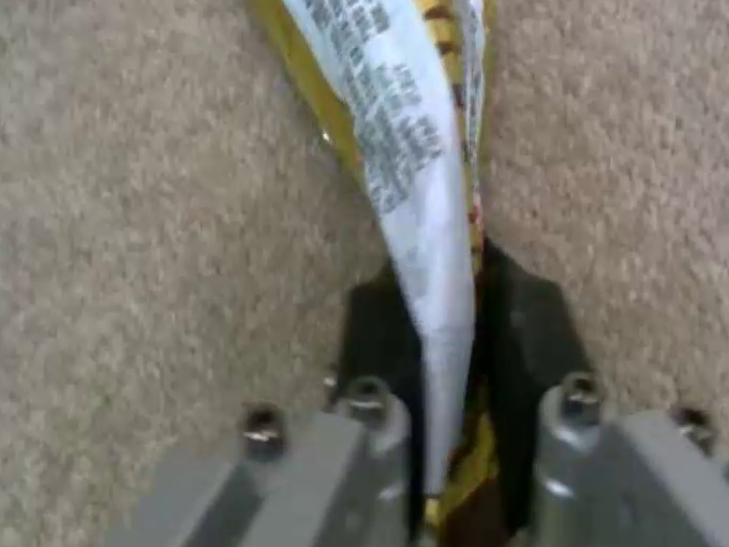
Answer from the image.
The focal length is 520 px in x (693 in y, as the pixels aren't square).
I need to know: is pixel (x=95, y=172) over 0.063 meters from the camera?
Yes
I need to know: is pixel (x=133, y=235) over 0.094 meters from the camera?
Yes
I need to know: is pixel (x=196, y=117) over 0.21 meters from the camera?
No
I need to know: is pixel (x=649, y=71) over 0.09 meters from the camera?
Yes
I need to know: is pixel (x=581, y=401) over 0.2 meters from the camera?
No
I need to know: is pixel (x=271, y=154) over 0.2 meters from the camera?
No
